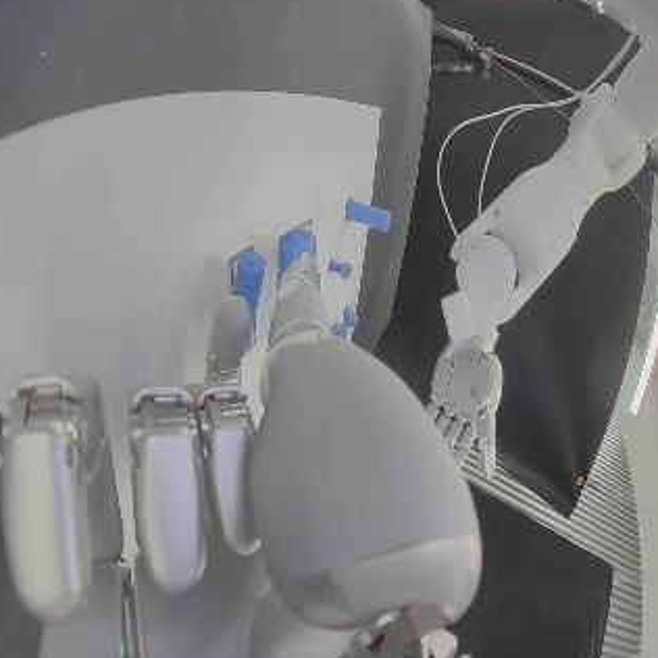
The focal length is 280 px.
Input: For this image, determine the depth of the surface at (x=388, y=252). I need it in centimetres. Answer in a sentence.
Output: The surface at (x=388, y=252) has a depth from the camera of 56.3 cm.
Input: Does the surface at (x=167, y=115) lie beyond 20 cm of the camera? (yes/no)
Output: no
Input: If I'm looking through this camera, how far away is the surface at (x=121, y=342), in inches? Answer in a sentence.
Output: The depth of the surface at (x=121, y=342) is 3.8 in.
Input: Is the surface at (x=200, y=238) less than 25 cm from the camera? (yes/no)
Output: yes
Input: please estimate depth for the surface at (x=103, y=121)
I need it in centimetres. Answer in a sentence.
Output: Looking through the camera, the surface at (x=103, y=121) is about 6.8 cm away.
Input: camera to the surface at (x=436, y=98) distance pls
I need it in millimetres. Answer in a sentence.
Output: The distance from the camera to the surface at (x=436, y=98) is 687 mm.
